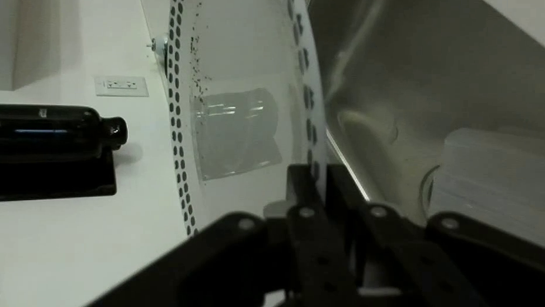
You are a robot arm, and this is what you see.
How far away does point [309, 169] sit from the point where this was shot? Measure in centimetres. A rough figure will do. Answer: 16 cm
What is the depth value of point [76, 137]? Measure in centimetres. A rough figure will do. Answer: 70 cm
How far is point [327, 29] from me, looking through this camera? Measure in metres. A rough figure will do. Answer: 0.79 m
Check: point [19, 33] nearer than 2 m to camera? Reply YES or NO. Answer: YES
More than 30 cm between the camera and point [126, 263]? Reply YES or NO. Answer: YES
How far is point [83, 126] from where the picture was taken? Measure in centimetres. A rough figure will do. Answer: 70 cm
